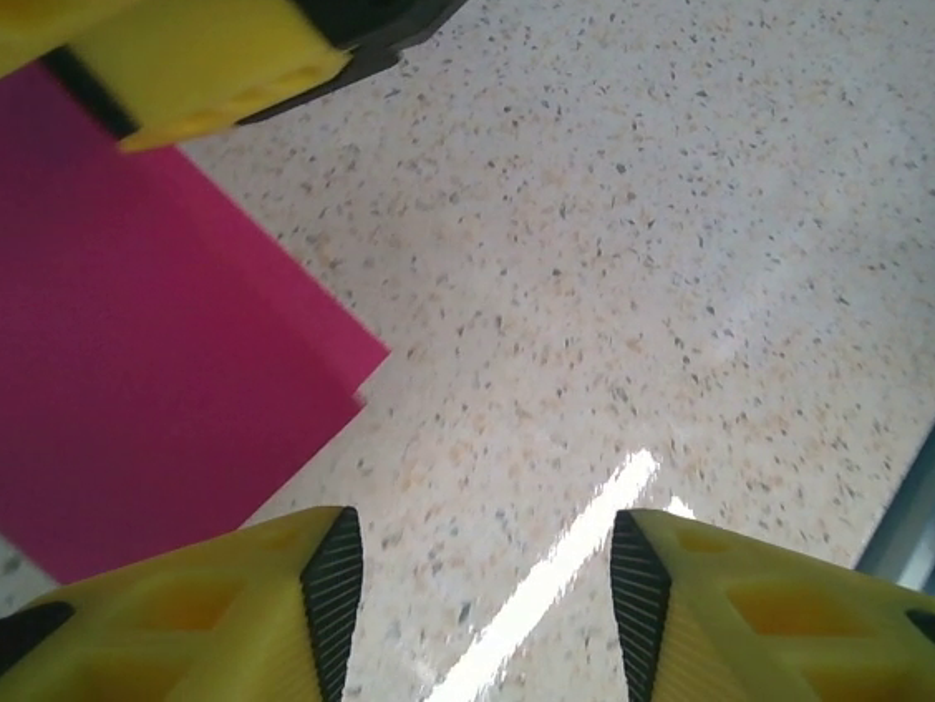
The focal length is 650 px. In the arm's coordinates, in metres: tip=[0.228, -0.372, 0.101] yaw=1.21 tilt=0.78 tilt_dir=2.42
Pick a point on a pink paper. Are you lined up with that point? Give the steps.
Pink paper: pixel (151, 369)
Spot straight below the gripper: (379, 504)
Error right in the image ≈ -0.060 m
Error up in the image ≈ 0.033 m
Image right, in the arm's axes = (cos(yaw), sin(yaw)) = (cos(1.21), sin(1.21)) = (0.353, 0.936)
Image up, in the arm's axes = (-sin(yaw), cos(yaw)) = (-0.936, 0.353)
Move = error right · image right + error up · image up = -0.060 · (0.353, 0.936) + 0.033 · (-0.936, 0.353) = (-0.052, -0.045) m
New position = tip + move = (0.228, -0.372) + (-0.052, -0.045) = (0.176, -0.417) m
Distance to move = √((-0.052)² + (-0.045)²) = 0.069 m
Lined up (within 0.02 m)? 0.069 ≥ 0.02, so no
